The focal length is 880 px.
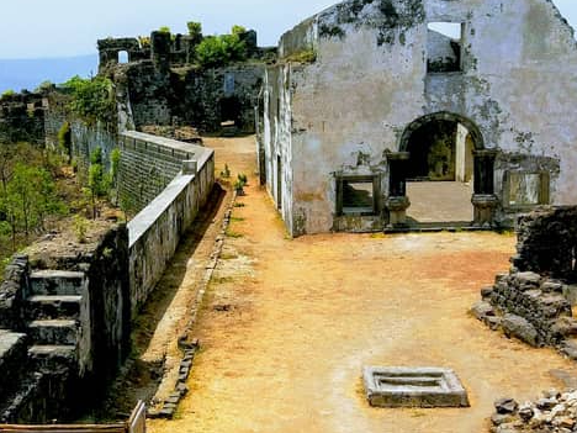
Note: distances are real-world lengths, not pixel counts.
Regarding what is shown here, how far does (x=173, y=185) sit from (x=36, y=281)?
10.0 meters

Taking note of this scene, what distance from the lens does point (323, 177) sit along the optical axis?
18571mm

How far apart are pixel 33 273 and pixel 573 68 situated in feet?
47.0

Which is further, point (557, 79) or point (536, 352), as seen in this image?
point (557, 79)

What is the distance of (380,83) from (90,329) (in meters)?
11.3

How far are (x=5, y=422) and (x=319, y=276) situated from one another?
381 inches

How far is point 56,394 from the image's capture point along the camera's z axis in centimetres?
749

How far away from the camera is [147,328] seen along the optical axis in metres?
11.9

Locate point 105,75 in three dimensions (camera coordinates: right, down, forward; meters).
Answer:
(-7.27, -5.60, 34.33)

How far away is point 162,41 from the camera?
3696cm

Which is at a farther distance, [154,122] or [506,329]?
[154,122]

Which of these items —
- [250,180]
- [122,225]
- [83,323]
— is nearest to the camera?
[83,323]

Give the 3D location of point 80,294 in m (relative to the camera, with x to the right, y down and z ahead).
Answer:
(-1.99, 0.75, 8.32)

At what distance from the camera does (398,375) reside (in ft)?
33.2

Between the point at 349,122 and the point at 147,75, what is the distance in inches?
763

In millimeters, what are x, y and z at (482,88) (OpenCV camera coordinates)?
(4028, -2700, 19031)

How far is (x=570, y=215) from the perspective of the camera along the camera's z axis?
44.9 ft

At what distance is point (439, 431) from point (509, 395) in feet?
4.30

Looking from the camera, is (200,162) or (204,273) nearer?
(204,273)

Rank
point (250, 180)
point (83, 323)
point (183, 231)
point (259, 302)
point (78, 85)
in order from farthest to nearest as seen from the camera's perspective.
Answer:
1. point (78, 85)
2. point (250, 180)
3. point (183, 231)
4. point (259, 302)
5. point (83, 323)

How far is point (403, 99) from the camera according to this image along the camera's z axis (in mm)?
18628

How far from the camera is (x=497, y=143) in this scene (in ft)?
63.4

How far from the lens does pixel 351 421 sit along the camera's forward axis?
9.07 meters
